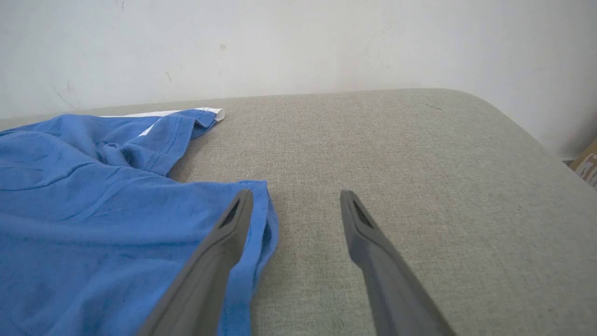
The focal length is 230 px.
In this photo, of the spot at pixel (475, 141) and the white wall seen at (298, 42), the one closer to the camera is the spot at pixel (475, 141).
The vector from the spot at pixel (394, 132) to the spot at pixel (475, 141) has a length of 90 mm.
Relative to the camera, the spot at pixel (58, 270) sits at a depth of 147 mm.
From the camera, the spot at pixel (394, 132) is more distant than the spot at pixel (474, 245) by 103 mm.
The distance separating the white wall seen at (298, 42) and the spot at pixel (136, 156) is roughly 340 mm.
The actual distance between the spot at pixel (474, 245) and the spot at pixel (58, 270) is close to 291 mm.
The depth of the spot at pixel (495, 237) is 166 mm.
